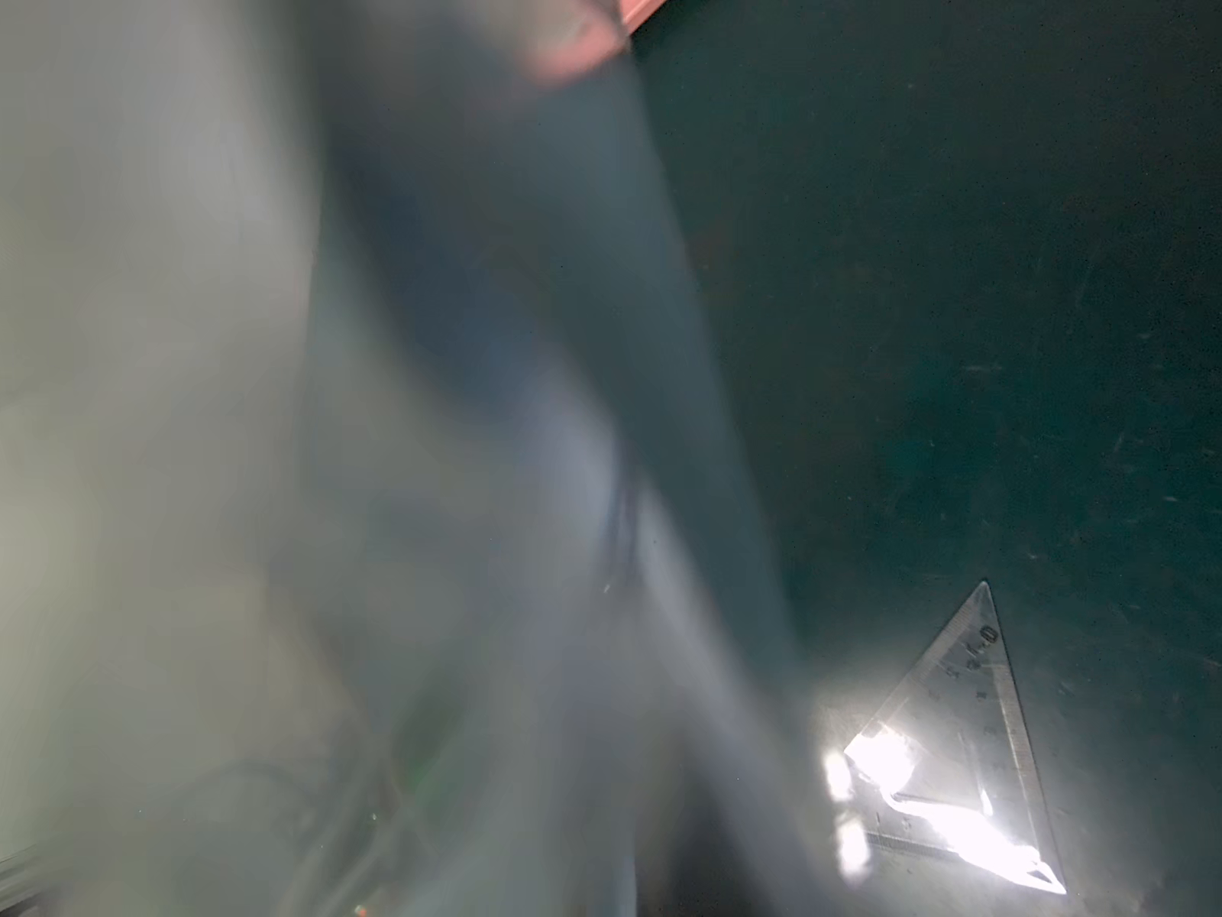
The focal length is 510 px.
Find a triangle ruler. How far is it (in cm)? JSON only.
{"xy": [940, 791], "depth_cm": 17.0}
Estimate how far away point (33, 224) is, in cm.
35.4
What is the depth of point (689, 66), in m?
0.219
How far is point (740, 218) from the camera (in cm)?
20.7
